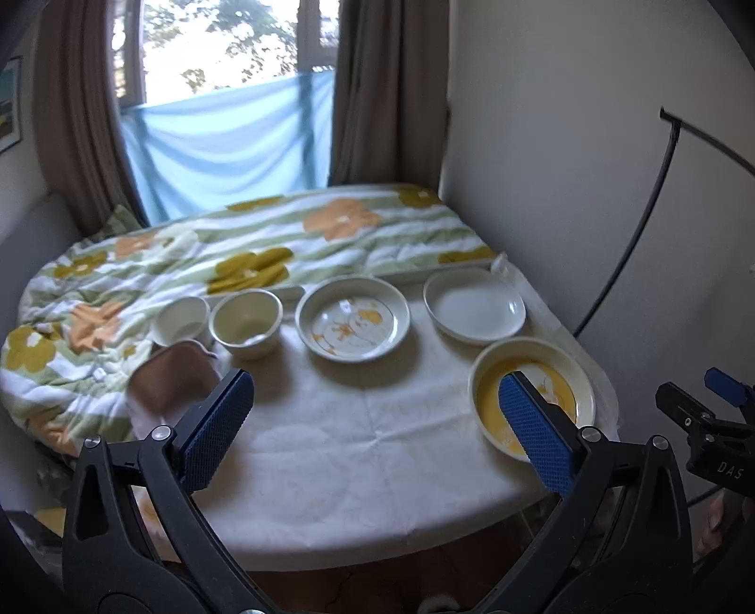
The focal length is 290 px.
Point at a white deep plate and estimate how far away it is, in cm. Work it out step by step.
Pixel: (352, 318)
Opposite edges: (295, 319), (410, 319)
Apparent span = 410 - 295 = 115 px
Actual span ≈ 17.8 cm
Distance = focal length * actual span / apparent span = 290 * 17.8 / 115 = 44.9 cm
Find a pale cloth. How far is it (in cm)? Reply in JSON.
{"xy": [347, 463], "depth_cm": 29.3}
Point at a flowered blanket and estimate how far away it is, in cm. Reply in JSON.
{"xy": [336, 229], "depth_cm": 103.3}
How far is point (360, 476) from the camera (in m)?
0.282
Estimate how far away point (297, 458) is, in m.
0.293
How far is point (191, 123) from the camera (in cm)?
107.5
